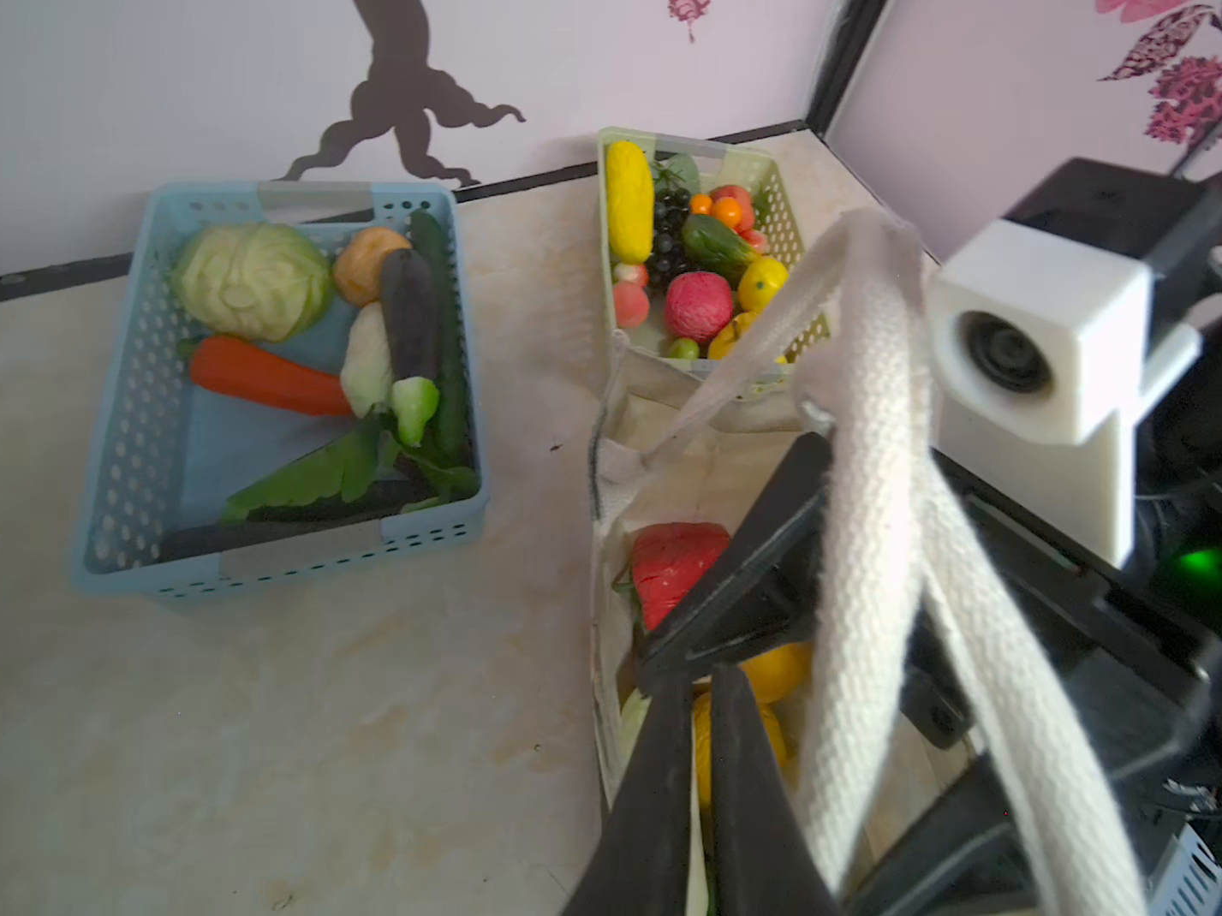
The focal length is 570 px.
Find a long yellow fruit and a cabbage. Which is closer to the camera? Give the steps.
Long yellow fruit: at (628, 163), depth ≈ 57.0 cm
Cabbage: at (251, 281), depth ≈ 41.1 cm
Compare the depths: 41.1 < 57.0
Closer: cabbage
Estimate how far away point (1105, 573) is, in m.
0.14
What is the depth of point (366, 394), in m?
0.40
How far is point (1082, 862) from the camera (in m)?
0.10
